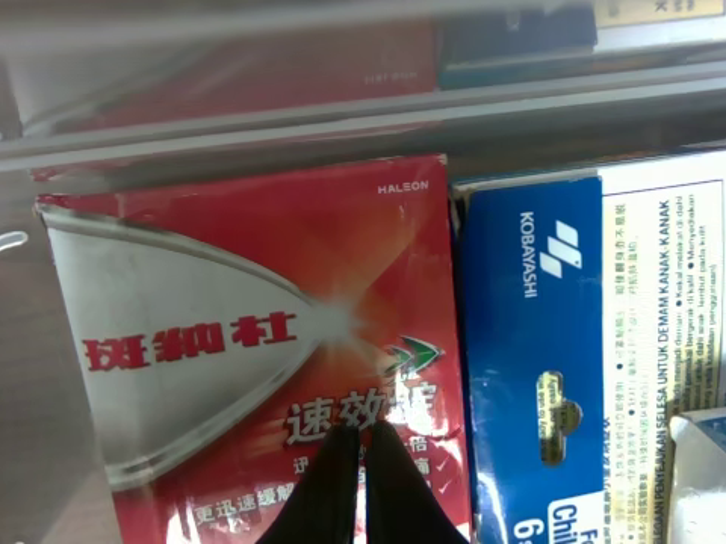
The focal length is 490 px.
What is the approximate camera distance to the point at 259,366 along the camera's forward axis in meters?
0.08

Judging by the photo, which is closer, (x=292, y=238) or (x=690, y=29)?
(x=292, y=238)

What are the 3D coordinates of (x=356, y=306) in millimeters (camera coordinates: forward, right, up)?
(81, -1, -6)

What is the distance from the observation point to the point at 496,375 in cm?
9.5

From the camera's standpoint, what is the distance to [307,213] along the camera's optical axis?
3.04 inches

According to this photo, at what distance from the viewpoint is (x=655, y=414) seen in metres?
0.10

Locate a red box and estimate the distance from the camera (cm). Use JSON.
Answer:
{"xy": [242, 302], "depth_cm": 7.9}

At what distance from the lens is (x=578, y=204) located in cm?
9.0

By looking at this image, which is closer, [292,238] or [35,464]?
[292,238]

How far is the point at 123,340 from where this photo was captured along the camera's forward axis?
3.07 inches

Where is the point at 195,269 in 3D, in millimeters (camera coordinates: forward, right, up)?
(77, -26, 0)

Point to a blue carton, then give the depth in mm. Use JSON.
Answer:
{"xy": [528, 348], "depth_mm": 95}

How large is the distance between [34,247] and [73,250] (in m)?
0.05

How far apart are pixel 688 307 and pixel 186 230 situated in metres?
0.10

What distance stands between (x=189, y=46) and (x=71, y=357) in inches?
3.05

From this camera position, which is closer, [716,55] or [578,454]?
[578,454]

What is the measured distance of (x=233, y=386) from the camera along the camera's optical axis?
0.08m

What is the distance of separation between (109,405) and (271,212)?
42 mm

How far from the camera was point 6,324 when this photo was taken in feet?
0.37
